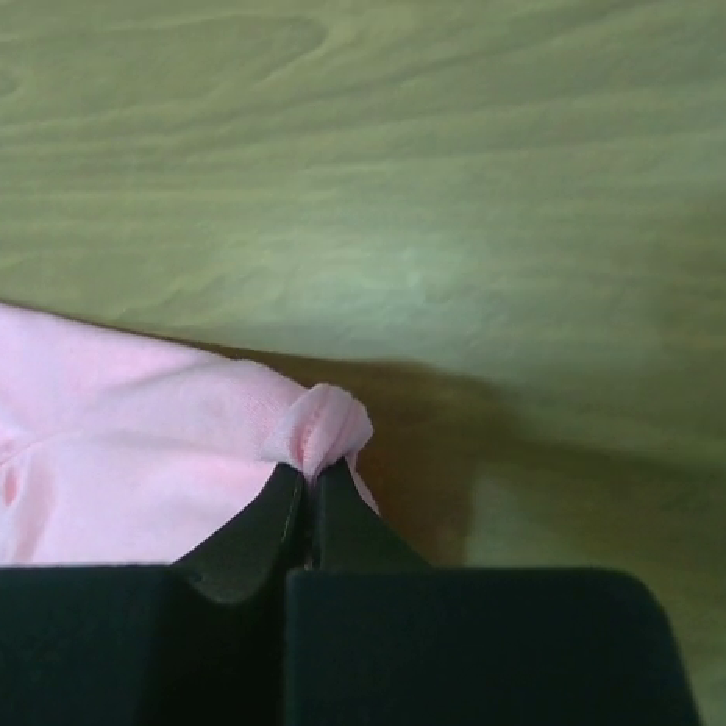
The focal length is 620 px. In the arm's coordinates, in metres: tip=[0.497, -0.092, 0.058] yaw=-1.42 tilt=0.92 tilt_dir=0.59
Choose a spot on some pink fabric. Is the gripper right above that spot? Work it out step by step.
Pink fabric: pixel (8, 436)
Going straight down, the gripper lands at: (388, 434)
Error right in the picture ≈ -0.186 m
Error up in the picture ≈ -0.014 m
Picture right, in the arm's axes = (cos(yaw), sin(yaw)) = (cos(-1.42), sin(-1.42)) = (0.150, -0.989)
Picture up, in the arm's axes = (-sin(yaw), cos(yaw)) = (0.989, 0.150)
Move = error right · picture right + error up · picture up = -0.186 · (0.150, -0.989) + (-0.014) · (0.989, 0.150) = (-0.042, 0.182) m
Goal = tip + move = (0.497, -0.092) + (-0.042, 0.182) = (0.455, 0.090) m
Length of the move = √((-0.042)² + 0.182²) = 0.187 m
Lined up (within 0.02 m)? 0.187 ≥ 0.02, so no
